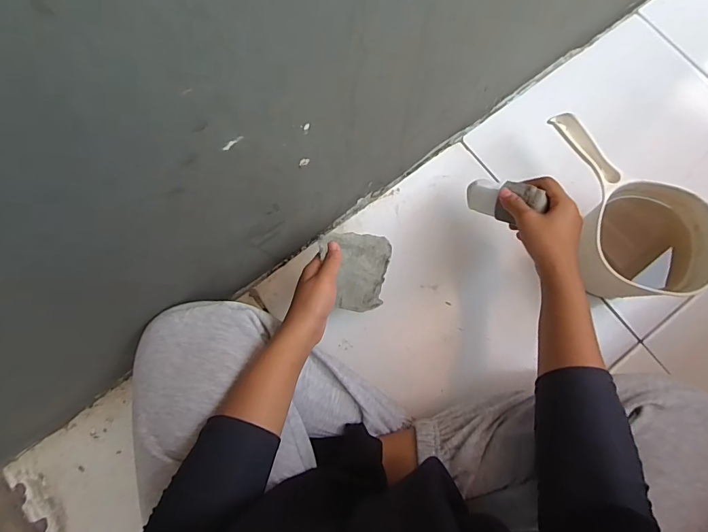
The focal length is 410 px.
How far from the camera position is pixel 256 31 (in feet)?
0.769

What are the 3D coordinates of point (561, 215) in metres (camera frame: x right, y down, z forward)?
(0.224, -0.054, 0.445)

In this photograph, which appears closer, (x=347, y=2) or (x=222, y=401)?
(x=347, y=2)

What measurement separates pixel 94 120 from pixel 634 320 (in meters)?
0.717

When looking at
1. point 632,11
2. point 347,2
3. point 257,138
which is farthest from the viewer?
point 632,11

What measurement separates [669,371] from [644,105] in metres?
0.424

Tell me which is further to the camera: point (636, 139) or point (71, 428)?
point (636, 139)

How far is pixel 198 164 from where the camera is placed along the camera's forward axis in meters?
0.298

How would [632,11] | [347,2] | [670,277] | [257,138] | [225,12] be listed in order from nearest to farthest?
[225,12] < [347,2] < [257,138] < [670,277] < [632,11]

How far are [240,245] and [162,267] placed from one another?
10.7 centimetres

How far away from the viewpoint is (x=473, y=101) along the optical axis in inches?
22.62

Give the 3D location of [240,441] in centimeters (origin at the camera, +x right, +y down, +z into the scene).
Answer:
(-10.9, 16.9, 39.8)

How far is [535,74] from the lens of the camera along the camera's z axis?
0.677m

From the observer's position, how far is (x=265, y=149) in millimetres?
342

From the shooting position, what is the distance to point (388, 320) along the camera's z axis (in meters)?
0.600

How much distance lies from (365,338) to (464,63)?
1.221 ft

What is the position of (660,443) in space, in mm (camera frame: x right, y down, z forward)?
(287, 166, 387)

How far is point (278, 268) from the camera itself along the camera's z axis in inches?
23.96

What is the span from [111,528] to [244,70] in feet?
1.929

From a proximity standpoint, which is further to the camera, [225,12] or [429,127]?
[429,127]

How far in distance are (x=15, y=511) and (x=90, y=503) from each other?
95 millimetres

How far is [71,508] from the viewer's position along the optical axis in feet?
1.759

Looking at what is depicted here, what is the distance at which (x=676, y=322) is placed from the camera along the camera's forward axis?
0.633 meters
